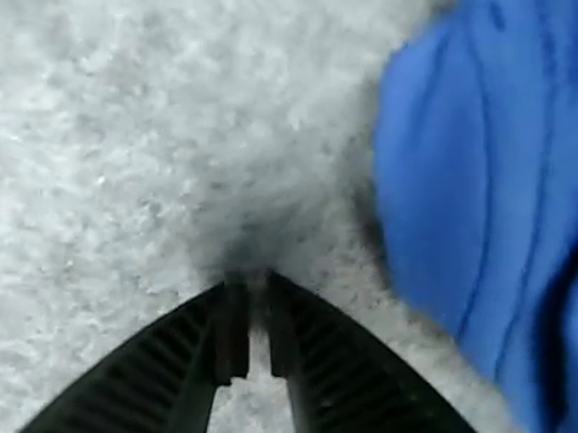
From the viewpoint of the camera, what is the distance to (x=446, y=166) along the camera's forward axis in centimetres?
12.0

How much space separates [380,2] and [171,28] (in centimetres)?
3.5

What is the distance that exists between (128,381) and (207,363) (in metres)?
0.017

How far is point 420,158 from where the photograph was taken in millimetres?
121

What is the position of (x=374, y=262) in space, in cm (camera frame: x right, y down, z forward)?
(1.8, 1.0, 14.2)

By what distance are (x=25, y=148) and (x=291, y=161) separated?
0.048 meters

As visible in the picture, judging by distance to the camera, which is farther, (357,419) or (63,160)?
(63,160)

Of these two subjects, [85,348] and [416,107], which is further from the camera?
[85,348]

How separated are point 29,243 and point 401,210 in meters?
0.073

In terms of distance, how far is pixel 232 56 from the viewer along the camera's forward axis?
0.111 meters

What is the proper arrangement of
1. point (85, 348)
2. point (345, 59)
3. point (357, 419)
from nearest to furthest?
point (357, 419) < point (345, 59) < point (85, 348)

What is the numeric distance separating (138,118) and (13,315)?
0.175ft

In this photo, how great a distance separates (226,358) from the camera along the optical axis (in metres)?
0.115

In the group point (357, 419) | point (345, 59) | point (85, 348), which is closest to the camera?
point (357, 419)

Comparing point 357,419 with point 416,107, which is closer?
point 357,419

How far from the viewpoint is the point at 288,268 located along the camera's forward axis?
0.458ft

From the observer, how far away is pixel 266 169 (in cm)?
12.5

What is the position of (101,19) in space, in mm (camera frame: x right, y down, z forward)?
(-30, -32, 104)

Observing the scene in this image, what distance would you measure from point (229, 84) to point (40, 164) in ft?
0.122

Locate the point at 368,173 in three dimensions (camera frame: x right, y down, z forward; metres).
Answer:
(0.016, -0.009, 0.129)

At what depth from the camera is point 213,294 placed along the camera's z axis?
0.406 feet

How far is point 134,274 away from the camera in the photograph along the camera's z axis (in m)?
0.135

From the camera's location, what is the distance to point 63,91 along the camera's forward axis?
110 millimetres
